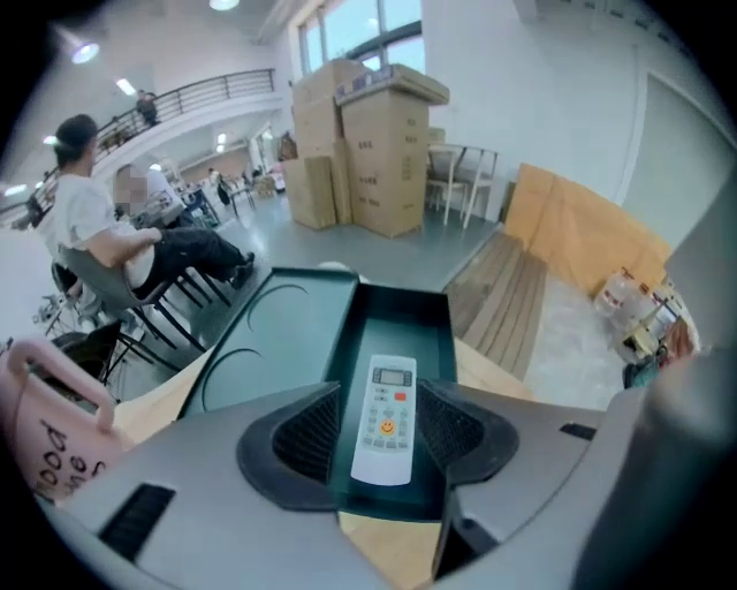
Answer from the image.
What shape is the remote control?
It is a long, narrow rectangle with rounded corners.

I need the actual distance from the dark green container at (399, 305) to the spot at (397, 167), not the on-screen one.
Estimated: 1298 millimeters.

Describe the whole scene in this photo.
A gripper is reaching over a tray on a light wooden table, with a remote control between its jaws. Behind it is a large indoor space with stacked cardboard boxes, chairs and a railed balcony. A person in a white shirt is sitting on a chair to the left.

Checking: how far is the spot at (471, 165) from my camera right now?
Its depth is about 1526 millimeters.

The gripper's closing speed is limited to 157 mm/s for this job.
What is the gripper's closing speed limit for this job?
The closing speed limit is 157 mm/s.

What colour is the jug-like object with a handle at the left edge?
It is pale pink.

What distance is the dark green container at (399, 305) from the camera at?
The camera is 262 millimeters from the dark green container at (399, 305).

